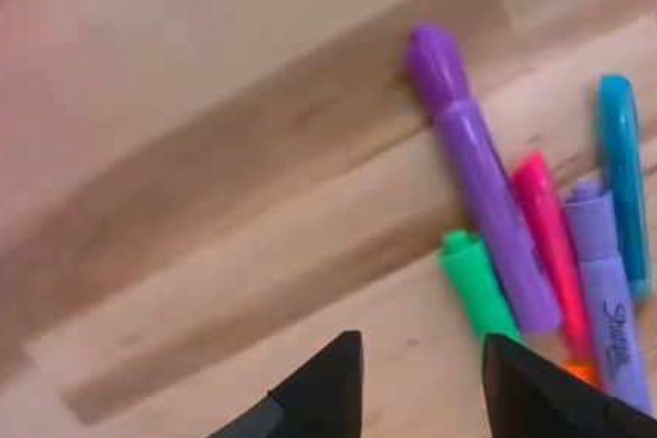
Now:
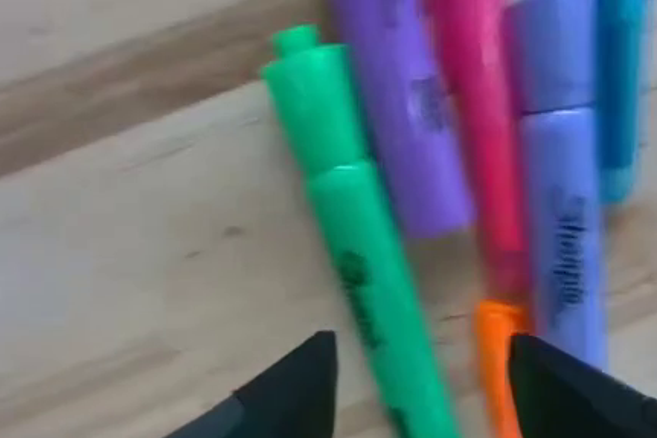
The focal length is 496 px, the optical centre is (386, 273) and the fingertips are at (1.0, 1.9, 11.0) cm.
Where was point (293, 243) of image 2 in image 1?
[449, 345]
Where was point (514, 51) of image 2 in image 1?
[569, 231]
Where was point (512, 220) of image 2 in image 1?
[579, 320]
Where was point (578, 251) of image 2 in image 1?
[622, 334]
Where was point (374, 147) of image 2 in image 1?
[503, 290]
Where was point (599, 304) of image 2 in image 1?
[639, 361]
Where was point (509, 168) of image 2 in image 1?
[574, 292]
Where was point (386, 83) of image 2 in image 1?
[508, 259]
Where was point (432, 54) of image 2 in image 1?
[532, 238]
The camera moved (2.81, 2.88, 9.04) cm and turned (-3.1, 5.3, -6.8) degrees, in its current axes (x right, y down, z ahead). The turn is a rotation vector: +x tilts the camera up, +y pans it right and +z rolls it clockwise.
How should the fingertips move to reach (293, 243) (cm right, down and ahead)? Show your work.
Same point in image 1: (449, 345)
Lens distortion: small
With the camera's turn undone = (449, 345) rotated by (3.1, -5.3, 6.8) degrees = (395, 322)
Shift in x = 395 - 293 = 102 px
Pixels from centre = 395 - 386 = 9 px
Depth = (focal length * move right - pixels from centre * move ahead) / shift = (496 * 2.81 - 9 * 9.04) / 102 = (1393.76 - 81.36) / 102 = 1312.4 / 102 = 12.9 cm
Right of the camera = (x - centre x) * depth / focal length = (293 - 386) * 12.9 / 496 = -2.4 cm
Down from the camera = (y - centre y) * depth / focal length = (243 - 273) * 12.9 / 496 = -0.8 cm
From the fingertips = (right, down, depth) - fingertips = (-2.4, -0.8, 12.9) - (1.0, 1.9, 11.0) = (-3.4, -2.7, 1.9) cm
Between the fingers? no
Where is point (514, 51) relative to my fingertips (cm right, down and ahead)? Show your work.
Same point in image 1: (569, 231)
Lens distortion: small
With the camera's turn undone = (569, 231) rotated by (3.1, -5.3, 6.8) degrees = (524, 224)
Shift in y = 224 - 51 = 173 px
Pixels from centre = 224 - 273 = -49 px
Depth = (focal length * move down - pixels from centre * move ahead) / shift = (496 * 2.88 - (-49) * 9.04) / 173 = (1428.48 - (-442.96)) / 173 = 1871.44 / 173 = 10.8 cm
Right of the camera = (x - centre x) * depth / focal length = (514 - 386) * 10.8 / 496 = 2.8 cm
Down from the camera = (y - centre y) * depth / focal length = (51 - 273) * 10.8 / 496 = -4.8 cm
From the fingertips = (right, down, depth) - fingertips = (2.8, -4.8, 10.8) - (1.0, 1.9, 11.0) = (1.8, -6.7, -0.2) cm
Between the fingers? no
